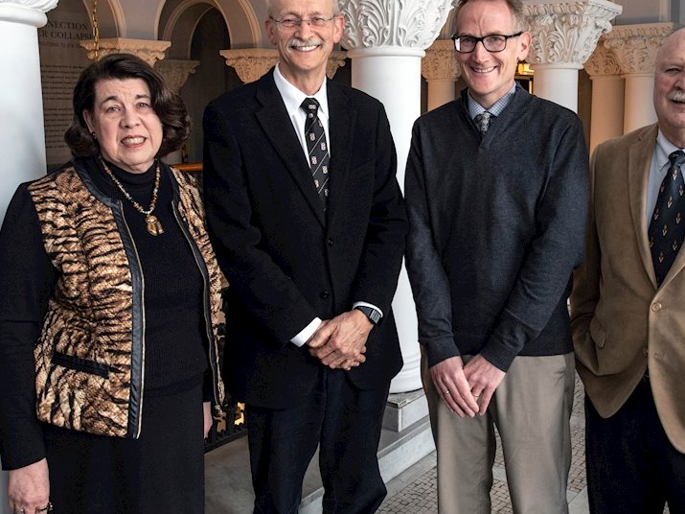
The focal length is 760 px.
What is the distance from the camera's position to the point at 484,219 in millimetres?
2035

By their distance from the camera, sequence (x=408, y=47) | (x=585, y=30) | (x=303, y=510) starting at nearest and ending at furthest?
(x=303, y=510) < (x=408, y=47) < (x=585, y=30)

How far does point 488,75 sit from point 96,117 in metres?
0.98

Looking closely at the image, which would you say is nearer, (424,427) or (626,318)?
(626,318)

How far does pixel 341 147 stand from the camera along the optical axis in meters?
2.14

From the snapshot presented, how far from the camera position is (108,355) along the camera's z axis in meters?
1.83

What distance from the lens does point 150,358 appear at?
6.16 ft

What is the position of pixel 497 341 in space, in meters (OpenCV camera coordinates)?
(0.41, 0.22, 2.00)

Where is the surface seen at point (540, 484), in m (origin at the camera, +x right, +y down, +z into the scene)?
(0.56, 0.64, 2.12)

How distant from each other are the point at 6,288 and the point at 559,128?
1411 mm

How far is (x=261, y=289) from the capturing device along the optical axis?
6.66 feet

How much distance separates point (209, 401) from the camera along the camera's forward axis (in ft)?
6.94

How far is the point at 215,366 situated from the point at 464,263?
2.37ft

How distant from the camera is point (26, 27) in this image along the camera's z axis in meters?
2.15

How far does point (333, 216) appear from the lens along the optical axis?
2121mm

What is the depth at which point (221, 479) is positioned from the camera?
118 inches

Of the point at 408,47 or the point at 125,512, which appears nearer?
the point at 125,512

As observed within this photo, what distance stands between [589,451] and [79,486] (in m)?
1.34

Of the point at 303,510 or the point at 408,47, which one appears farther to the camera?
the point at 408,47

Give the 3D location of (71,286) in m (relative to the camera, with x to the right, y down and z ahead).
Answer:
(-0.63, 0.07, 1.82)

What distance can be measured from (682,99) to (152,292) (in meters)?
1.34

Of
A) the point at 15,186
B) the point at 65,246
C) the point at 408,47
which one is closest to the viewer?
the point at 65,246

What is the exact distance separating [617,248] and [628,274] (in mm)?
77
